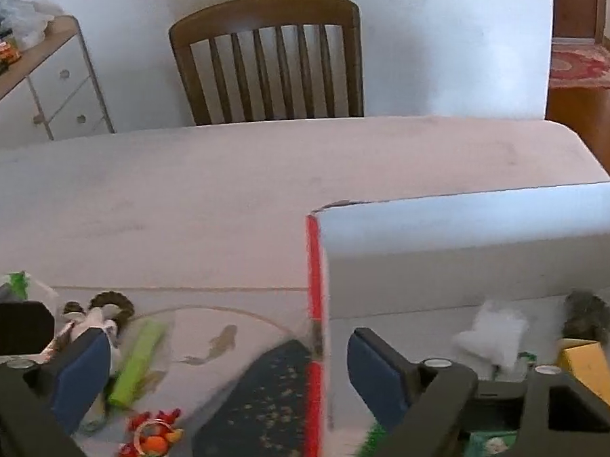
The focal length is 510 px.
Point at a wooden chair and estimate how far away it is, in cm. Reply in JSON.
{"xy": [269, 63], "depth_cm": 122.4}
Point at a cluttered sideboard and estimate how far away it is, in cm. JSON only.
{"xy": [18, 70], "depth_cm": 109.7}
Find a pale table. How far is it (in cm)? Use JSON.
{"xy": [167, 198], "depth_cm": 58.0}
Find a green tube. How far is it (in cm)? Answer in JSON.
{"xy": [137, 364], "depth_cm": 38.2}
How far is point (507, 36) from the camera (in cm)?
113.4
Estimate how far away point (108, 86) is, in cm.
142.6
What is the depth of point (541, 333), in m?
0.331
